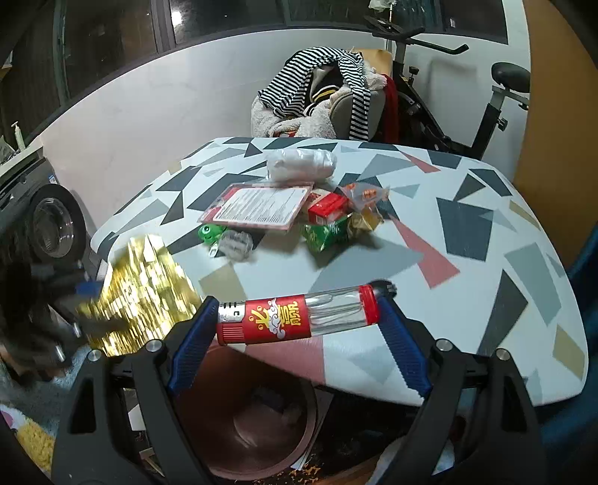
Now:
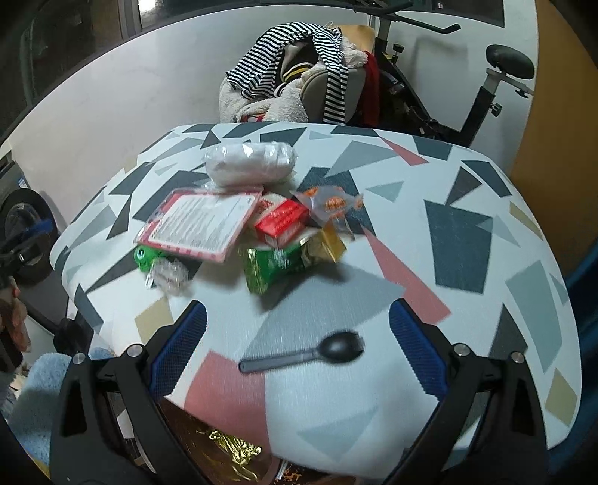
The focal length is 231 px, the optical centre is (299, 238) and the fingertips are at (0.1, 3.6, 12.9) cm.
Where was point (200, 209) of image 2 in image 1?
[261, 197]
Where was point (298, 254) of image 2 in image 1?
[344, 226]
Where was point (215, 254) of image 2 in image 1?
[280, 225]
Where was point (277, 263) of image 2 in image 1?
[331, 229]
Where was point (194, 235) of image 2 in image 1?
[259, 214]
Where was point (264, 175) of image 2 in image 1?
[313, 174]
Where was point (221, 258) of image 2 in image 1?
[286, 227]
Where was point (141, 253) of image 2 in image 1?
[206, 229]
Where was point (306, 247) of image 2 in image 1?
[351, 221]
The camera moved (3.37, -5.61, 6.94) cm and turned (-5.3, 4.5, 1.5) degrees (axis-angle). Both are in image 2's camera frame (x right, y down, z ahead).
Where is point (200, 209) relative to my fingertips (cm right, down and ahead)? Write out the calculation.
In image 1: (261, 197)
Lens distortion: too large to triangulate
Depth ≈ 26.2 cm
Right of the camera ≈ -12.1 cm
Down from the camera ≈ -3.6 cm
Offset = (right, down, depth) - fingertips = (-12.1, -3.6, 26.2) - (0.1, 3.6, 12.9) = (-12.2, -7.2, 13.3) cm
Between the fingers? no
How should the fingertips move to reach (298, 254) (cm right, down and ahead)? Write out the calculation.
In image 1: (344, 226)
Lens distortion: small
With the camera's turn undone = (344, 226) rotated by (5.3, -4.5, -1.5) degrees = (325, 204)
Parallax in y = 204 - 254 = -50 px
Pixels from centre = 204 - 238 = -34 px
Depth = (focal length * move down - pixels from centre * move ahead) / parallax = (231 * (-5.61) - (-34) * 6.94) / (-50) = (-1295.91 - (-235.96)) / (-50) = -1059.95 / (-50) = 21.2 cm
Right of the camera = (x - centre x) * depth / focal length = (298 - 299) * 21.2 / 231 = -0.1 cm
Down from the camera = (y - centre y) * depth / focal length = (254 - 238) * 21.2 / 231 = 1.5 cm
Offset = (right, down, depth) - fingertips = (-0.1, 1.5, 21.2) - (0.1, 3.6, 12.9) = (-0.2, -2.1, 8.3) cm
Between the fingers? no
